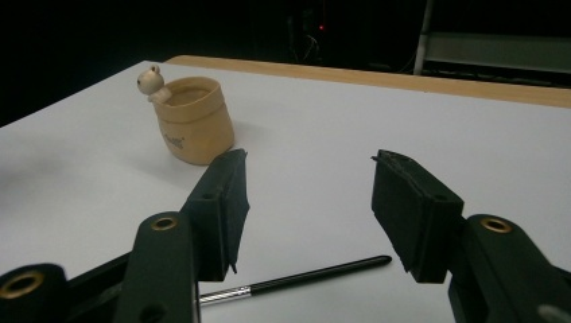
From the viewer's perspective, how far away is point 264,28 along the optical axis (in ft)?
5.19

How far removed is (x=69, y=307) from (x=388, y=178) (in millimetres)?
86

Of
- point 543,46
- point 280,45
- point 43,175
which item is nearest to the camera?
point 43,175

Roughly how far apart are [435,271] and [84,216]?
0.33 meters

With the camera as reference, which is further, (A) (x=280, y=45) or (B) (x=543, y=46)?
(A) (x=280, y=45)

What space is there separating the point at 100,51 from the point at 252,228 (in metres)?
0.81

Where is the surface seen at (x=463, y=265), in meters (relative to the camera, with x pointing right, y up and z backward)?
(0.042, -0.025, -0.068)

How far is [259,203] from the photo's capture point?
274 mm

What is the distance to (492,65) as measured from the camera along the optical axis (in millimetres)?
1419

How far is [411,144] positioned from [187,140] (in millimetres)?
237

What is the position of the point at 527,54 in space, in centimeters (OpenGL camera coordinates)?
(110.1, 48.5, -132.0)

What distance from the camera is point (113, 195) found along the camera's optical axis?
0.31 metres

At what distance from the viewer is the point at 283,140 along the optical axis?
35.0cm

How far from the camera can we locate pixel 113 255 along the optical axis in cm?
24.8

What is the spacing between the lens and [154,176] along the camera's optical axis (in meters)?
0.33

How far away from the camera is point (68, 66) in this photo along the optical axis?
0.72m

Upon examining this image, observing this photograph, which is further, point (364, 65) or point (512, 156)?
point (364, 65)
